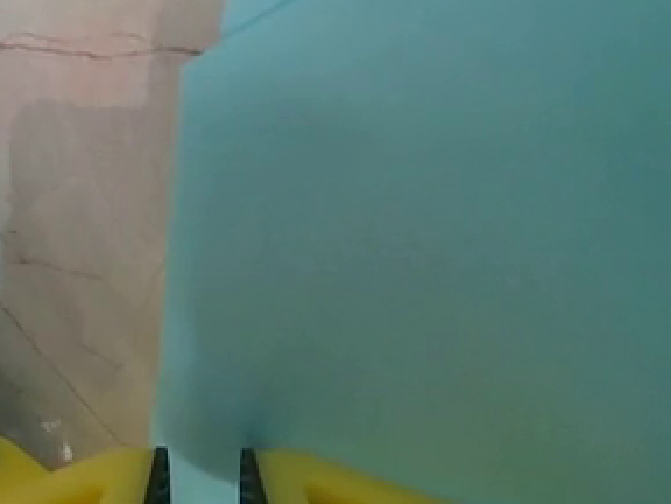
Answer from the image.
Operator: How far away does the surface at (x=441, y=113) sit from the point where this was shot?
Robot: about 0.065 meters
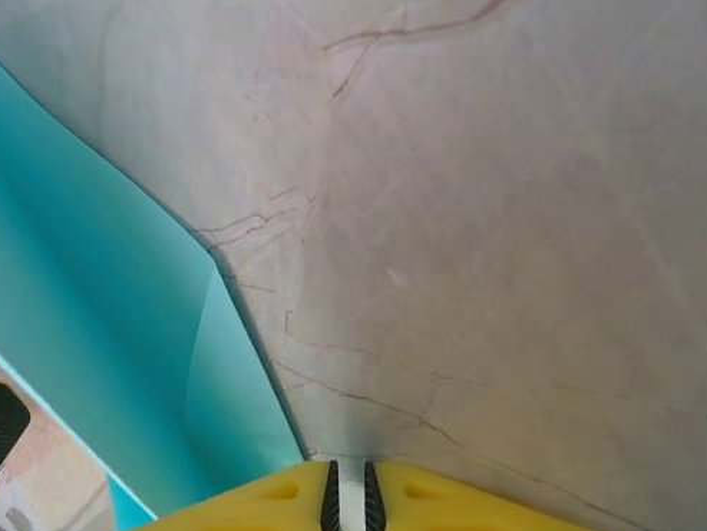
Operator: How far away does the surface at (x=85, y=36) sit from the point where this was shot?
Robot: about 0.086 meters
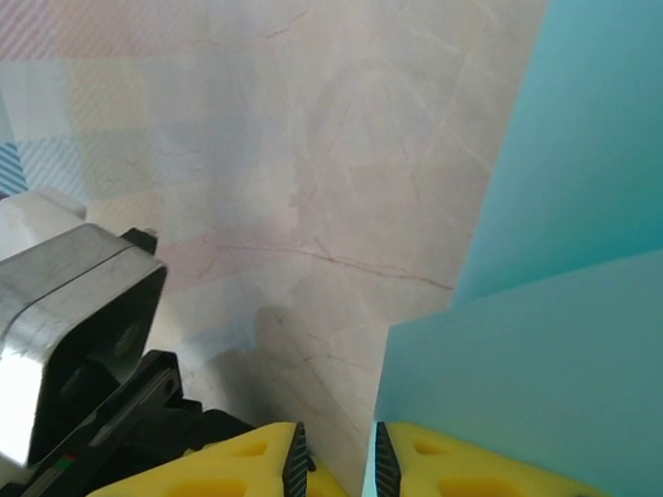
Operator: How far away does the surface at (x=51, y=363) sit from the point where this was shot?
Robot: about 0.093 meters
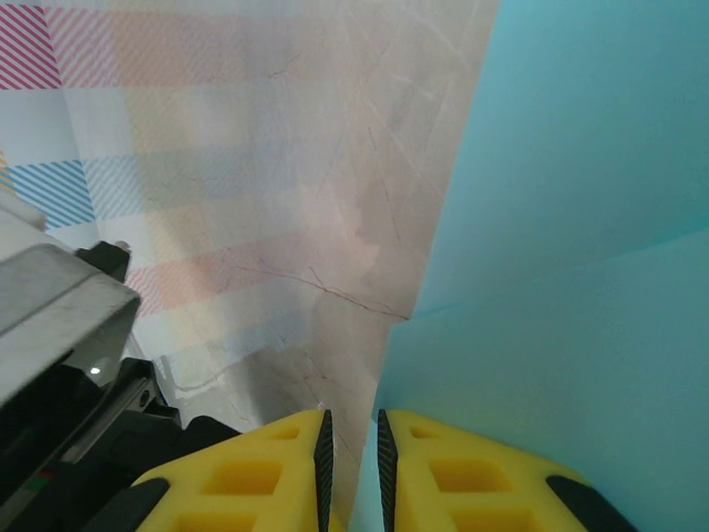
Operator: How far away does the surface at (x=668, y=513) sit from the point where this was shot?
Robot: about 0.054 meters
